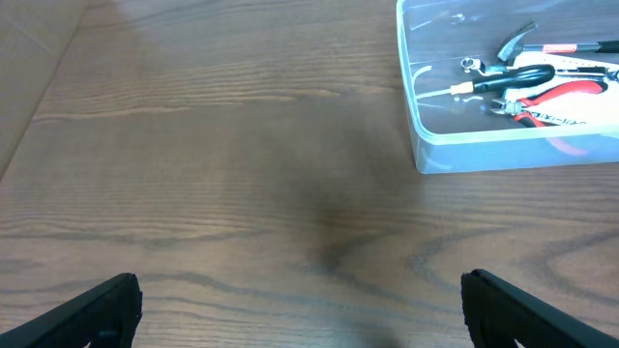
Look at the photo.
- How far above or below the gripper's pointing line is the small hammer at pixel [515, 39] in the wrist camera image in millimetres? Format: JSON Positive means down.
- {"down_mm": -55}
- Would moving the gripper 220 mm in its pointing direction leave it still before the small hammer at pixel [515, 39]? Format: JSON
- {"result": true}
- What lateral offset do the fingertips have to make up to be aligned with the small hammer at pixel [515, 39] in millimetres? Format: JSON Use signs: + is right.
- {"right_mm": 223}
